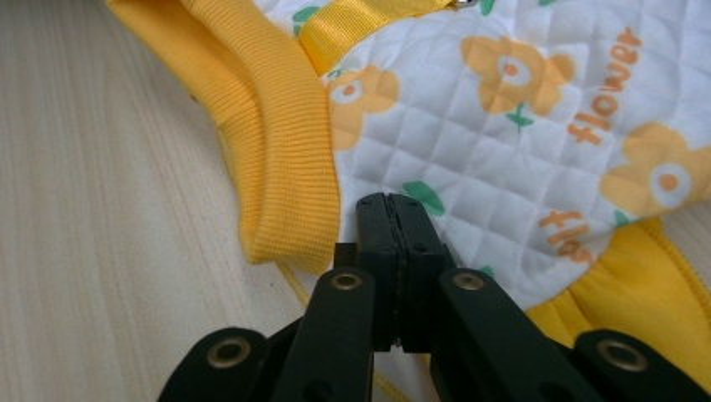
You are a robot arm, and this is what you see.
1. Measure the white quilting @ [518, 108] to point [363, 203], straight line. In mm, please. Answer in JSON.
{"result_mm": 48}
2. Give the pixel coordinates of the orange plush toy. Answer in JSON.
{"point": null}
